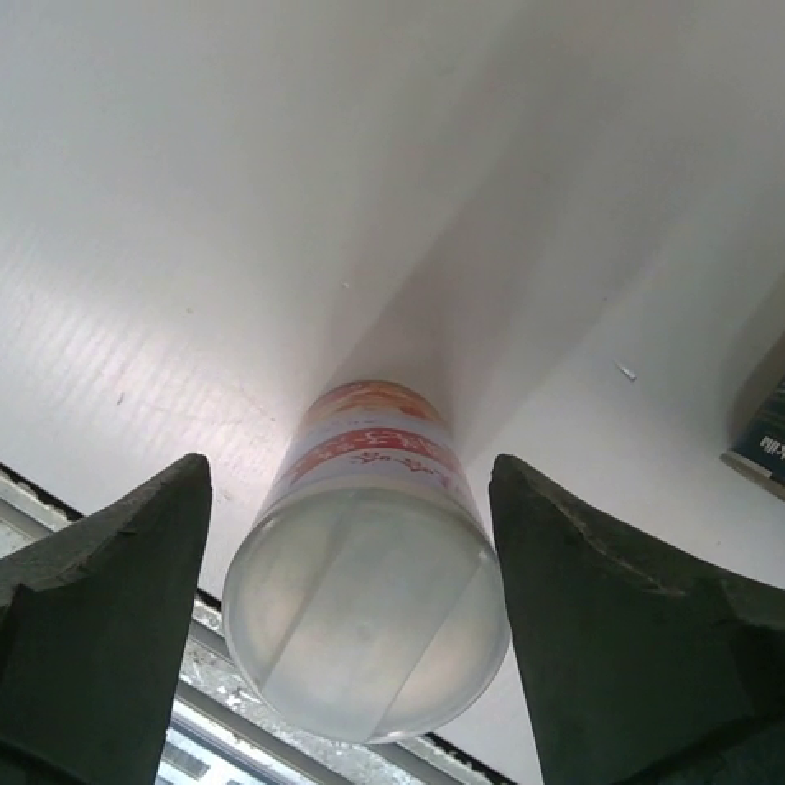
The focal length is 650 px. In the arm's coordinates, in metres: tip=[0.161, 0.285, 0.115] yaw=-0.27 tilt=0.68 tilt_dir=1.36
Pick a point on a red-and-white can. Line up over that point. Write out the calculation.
Red-and-white can: pixel (366, 611)
Where the gripper would land: (349, 467)
Offset right in the picture ≈ 0.004 m
Offset up in the picture ≈ -0.029 m
Picture right, in the arm's axes = (cos(yaw), sin(yaw)) = (cos(-0.27), sin(-0.27)) = (0.964, -0.267)
Picture up, in the arm's axes = (-sin(yaw), cos(yaw)) = (0.267, 0.964)
Move = offset right · picture right + offset up · picture up = 0.004 · (0.964, -0.267) + (-0.029) · (0.267, 0.964) = (-0.004, -0.029) m
Goal = tip + move = (0.161, 0.285) + (-0.004, -0.029) = (0.157, 0.256) m
Distance to move = √((-0.004)² + (-0.029)²) = 0.029 m
Lined up to begin with (within 0.02 m)? 0.029 ≥ 0.02, so no
